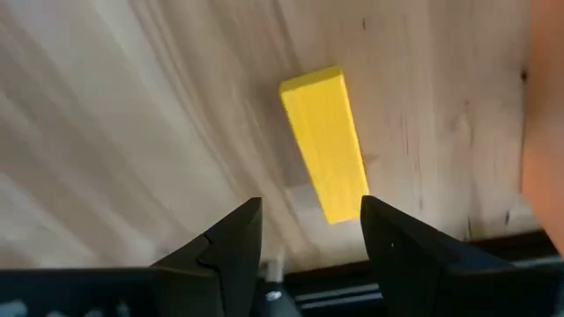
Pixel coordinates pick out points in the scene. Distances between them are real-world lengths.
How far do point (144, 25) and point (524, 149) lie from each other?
21.5cm

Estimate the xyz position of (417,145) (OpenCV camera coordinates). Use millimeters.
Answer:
(75, -8, 165)

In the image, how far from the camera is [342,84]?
13.0cm

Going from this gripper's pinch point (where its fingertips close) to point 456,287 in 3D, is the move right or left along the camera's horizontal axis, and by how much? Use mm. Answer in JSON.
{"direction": "right", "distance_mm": 22}

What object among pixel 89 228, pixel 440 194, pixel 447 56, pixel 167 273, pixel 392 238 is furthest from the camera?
pixel 89 228

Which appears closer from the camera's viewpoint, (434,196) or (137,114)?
(137,114)

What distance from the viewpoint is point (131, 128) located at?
162 millimetres

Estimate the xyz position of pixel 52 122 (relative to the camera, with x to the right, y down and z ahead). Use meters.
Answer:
(-0.133, -0.021, 0.160)

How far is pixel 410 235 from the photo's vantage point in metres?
0.073

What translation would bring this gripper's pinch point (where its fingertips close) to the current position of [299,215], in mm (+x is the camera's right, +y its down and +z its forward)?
(-2, 20, 91)

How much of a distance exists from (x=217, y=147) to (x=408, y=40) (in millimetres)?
114

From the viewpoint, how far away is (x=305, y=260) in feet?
0.752

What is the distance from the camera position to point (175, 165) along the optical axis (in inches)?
6.96

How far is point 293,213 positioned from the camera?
19.9 centimetres

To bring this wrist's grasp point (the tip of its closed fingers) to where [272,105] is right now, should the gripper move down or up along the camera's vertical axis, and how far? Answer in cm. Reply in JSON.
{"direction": "up", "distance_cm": 4.7}

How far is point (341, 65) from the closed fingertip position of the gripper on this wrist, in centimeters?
7.3

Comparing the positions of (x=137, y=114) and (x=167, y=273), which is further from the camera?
(x=137, y=114)

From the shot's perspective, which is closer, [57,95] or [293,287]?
[57,95]

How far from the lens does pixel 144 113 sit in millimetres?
156

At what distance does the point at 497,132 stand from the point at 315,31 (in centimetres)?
11.7

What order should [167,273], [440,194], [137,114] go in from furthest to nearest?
[440,194]
[137,114]
[167,273]

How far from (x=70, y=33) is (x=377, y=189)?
7.29 inches

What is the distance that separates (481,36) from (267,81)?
0.334 ft

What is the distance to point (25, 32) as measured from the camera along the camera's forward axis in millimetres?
132

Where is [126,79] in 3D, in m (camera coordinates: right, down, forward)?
(-0.082, -0.041, 0.145)

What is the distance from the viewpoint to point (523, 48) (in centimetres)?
13.3

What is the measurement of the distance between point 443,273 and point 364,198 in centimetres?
4.8
